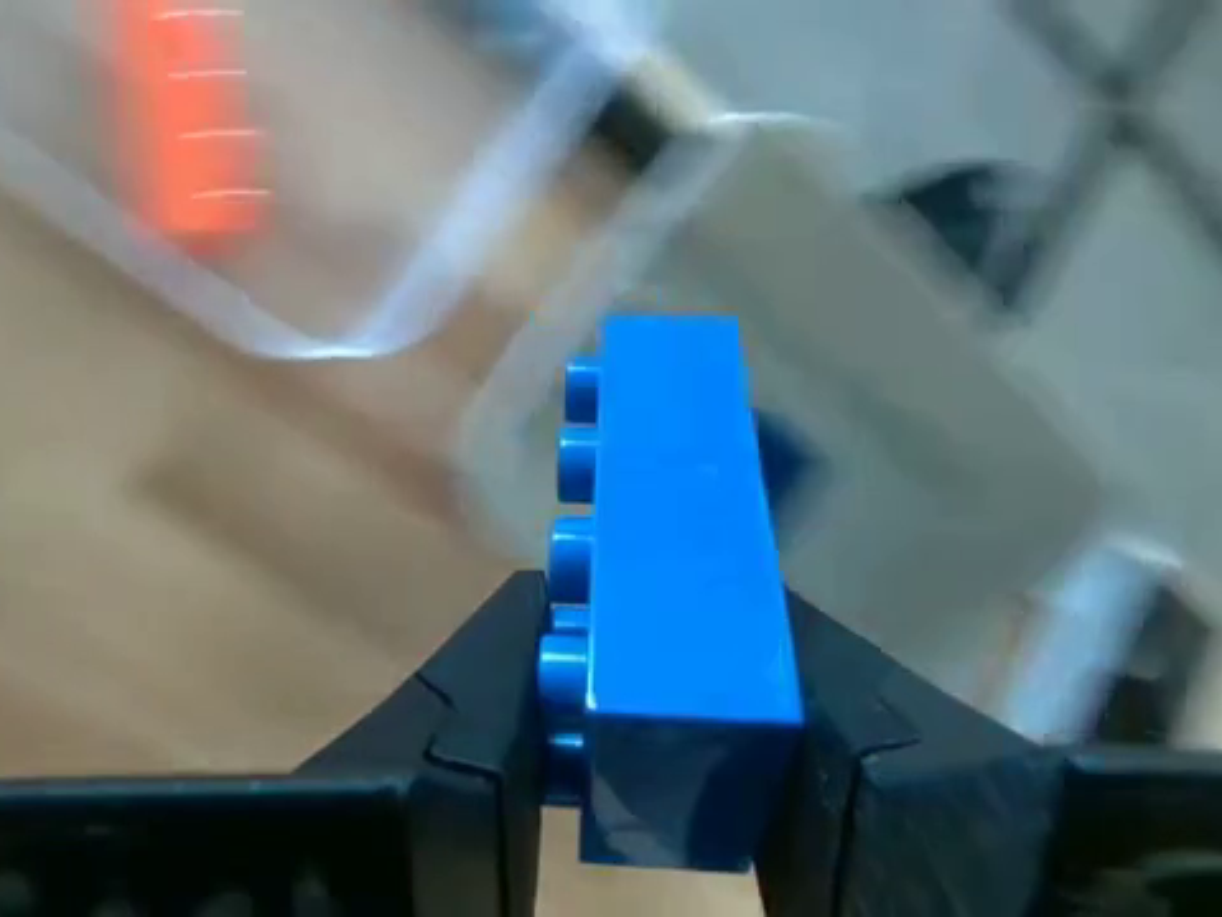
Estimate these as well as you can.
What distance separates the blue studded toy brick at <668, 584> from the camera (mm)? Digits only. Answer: 79
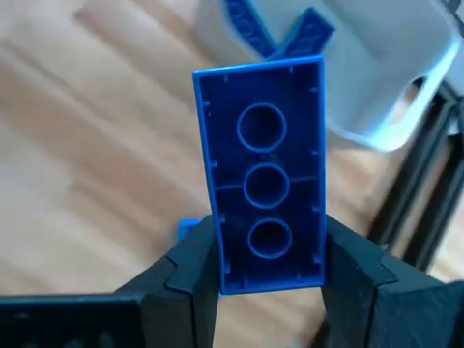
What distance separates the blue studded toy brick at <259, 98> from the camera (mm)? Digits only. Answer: 82
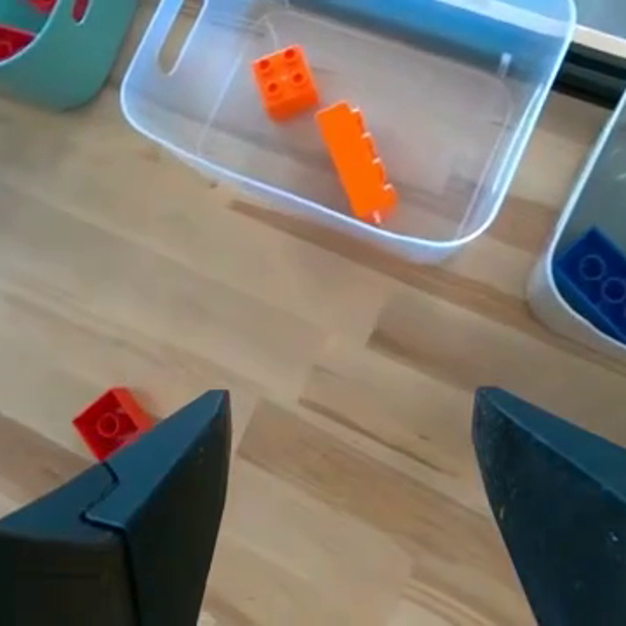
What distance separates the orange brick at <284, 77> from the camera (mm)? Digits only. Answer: 334
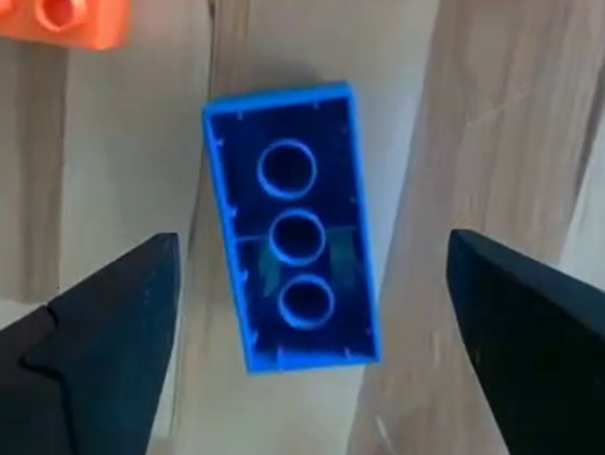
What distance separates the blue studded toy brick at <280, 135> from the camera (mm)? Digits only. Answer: 122
